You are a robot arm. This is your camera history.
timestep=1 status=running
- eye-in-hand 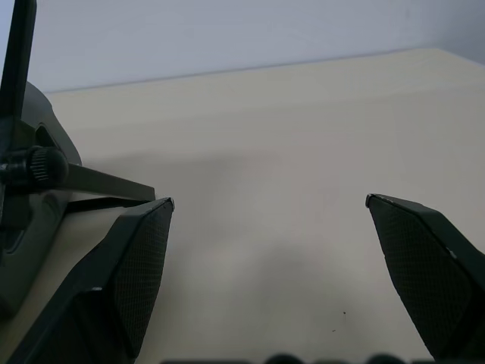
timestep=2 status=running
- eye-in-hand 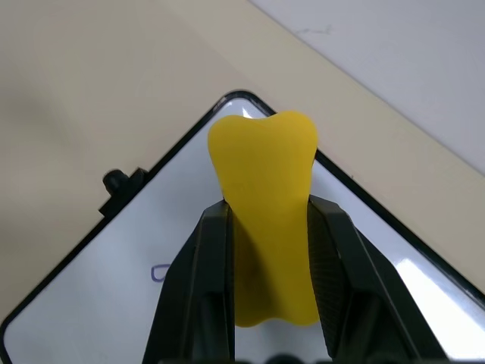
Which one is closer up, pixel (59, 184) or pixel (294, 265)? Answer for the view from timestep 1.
Pixel (59, 184).
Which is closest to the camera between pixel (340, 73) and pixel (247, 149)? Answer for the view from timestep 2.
Pixel (247, 149).
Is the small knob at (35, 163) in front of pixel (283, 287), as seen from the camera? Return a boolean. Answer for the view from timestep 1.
True
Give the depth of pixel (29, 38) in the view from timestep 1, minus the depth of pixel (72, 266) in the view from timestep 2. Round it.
-2 inches.
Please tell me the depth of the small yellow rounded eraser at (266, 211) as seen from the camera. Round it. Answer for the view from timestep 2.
4 inches.
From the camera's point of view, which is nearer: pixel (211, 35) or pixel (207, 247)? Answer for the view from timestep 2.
Pixel (207, 247).
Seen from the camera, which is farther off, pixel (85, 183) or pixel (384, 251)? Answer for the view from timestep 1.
Pixel (85, 183).
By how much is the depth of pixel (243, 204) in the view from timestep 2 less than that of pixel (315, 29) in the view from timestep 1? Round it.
13 inches.
